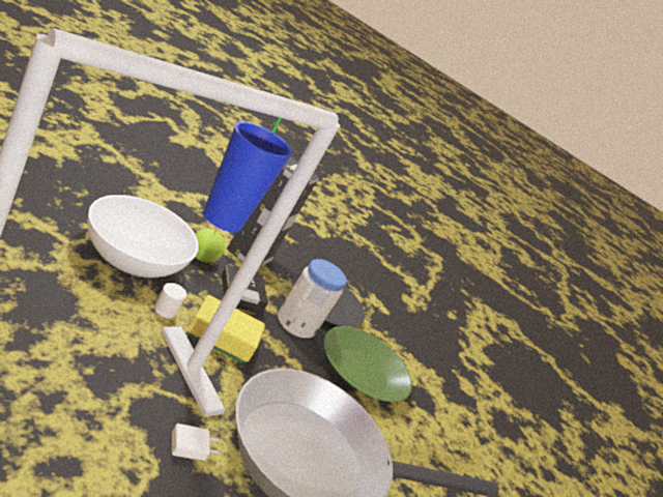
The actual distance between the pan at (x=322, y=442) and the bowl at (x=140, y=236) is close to 470mm.
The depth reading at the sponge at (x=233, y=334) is 949mm.
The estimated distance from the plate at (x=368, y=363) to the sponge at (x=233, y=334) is 294mm.
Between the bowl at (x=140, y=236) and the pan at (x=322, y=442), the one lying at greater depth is the bowl.
